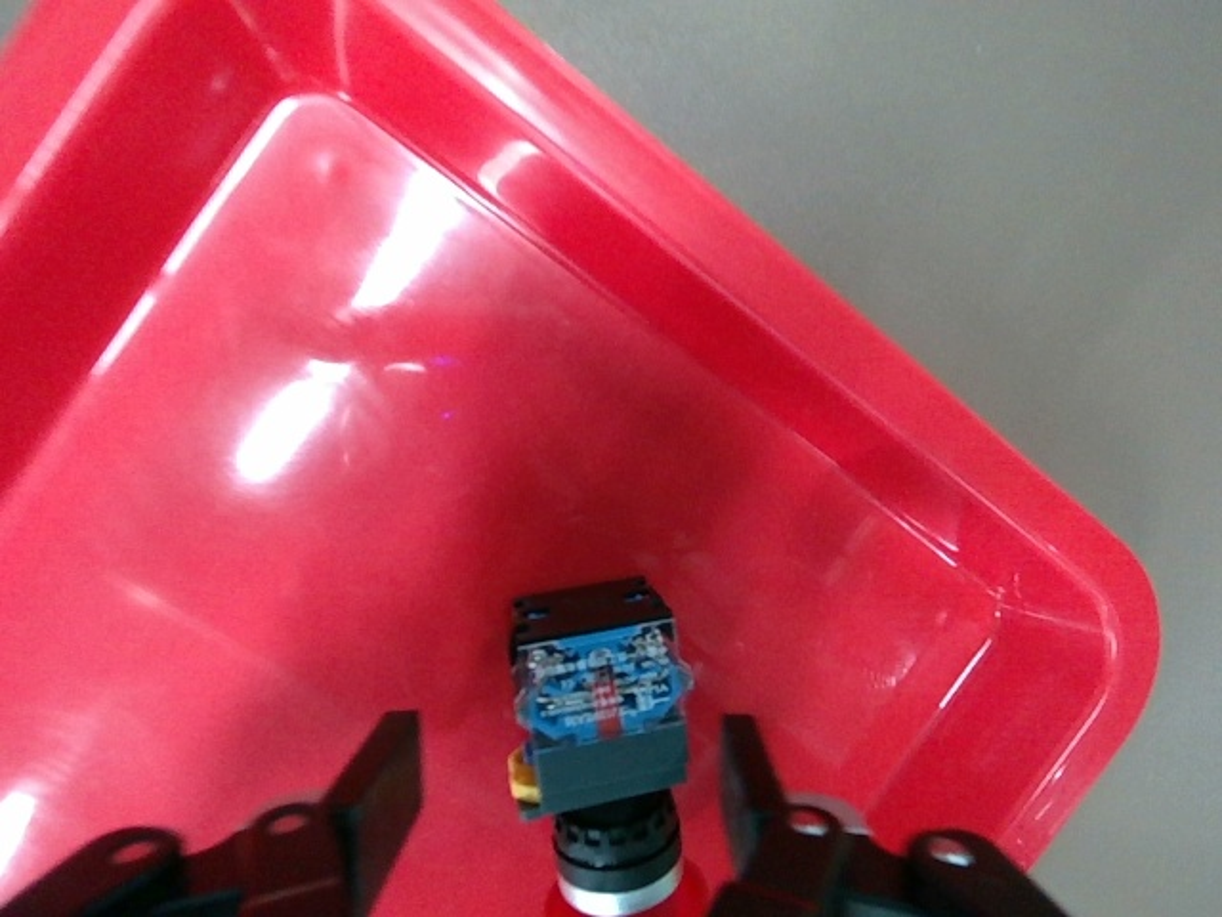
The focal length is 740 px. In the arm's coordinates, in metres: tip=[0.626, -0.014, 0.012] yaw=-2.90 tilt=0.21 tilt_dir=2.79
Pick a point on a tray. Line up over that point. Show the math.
Tray: at (449, 669)
Spot straight below the gripper: (570, 746)
Gap right in the picture ≈ -0.027 m
Gap up in the picture ≈ 0.013 m
Picture right, in the arm's axes = (cos(yaw), sin(yaw)) = (cos(-2.90), sin(-2.90)) = (-0.971, -0.239)
Picture up, in the arm's axes = (-sin(yaw), cos(yaw)) = (0.239, -0.971)
Move = gap right · picture right + gap up · picture up = -0.027 · (-0.971, -0.239) + 0.013 · (0.239, -0.971) = (0.029, -0.006) m
New position = tip + move = (0.626, -0.014) + (0.029, -0.006) = (0.655, -0.020) m
Distance to move = √(0.029² + (-0.006)²) = 0.030 m
Lined up before moving (within 0.02 m)? 0.030 ≥ 0.02, so no
